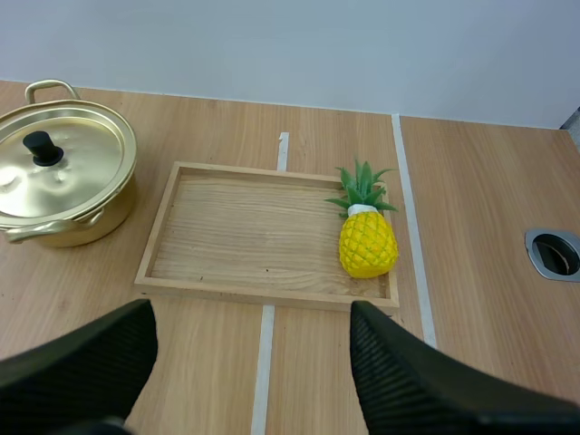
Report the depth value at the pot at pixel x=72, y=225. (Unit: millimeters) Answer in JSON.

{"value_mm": 311}

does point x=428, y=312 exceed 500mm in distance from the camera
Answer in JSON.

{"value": false}

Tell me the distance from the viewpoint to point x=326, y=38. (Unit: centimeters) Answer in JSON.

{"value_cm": 44.0}

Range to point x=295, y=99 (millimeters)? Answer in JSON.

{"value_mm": 521}

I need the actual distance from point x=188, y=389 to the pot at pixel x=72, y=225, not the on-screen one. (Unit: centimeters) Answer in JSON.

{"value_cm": 18.0}

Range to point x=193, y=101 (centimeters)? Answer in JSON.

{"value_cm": 52.0}

